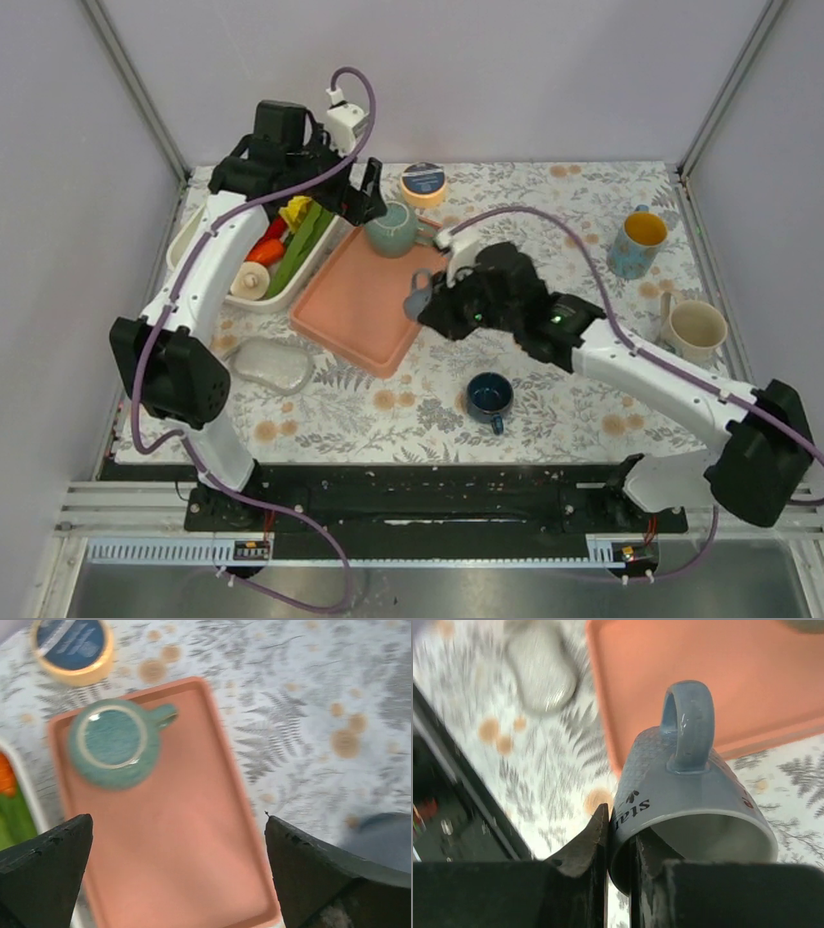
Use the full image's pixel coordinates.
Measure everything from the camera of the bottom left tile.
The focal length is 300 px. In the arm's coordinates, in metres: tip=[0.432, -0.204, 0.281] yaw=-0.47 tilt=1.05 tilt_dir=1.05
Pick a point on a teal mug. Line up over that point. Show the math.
Teal mug: at (112, 744)
Spot straight below the gripper: (163, 830)
Error right in the picture ≈ -0.059 m
Error up in the picture ≈ 0.089 m
Picture right, in the arm's axes = (cos(yaw), sin(yaw)) = (cos(-0.47), sin(-0.47)) = (0.892, -0.453)
Picture up, in the arm's axes = (-sin(yaw), cos(yaw)) = (0.453, 0.892)
Move = error right × picture right + error up × picture up = -0.059 × (0.892, -0.453) + 0.089 × (0.453, 0.892) = (-0.012, 0.106) m
New position = tip + move = (0.432, -0.204) + (-0.012, 0.106) = (0.420, -0.098) m
Distance to move = √((-0.012)² + 0.106²) = 0.107 m
Lined up to begin with (within 0.02 m)? 0.107 ≥ 0.02, so no
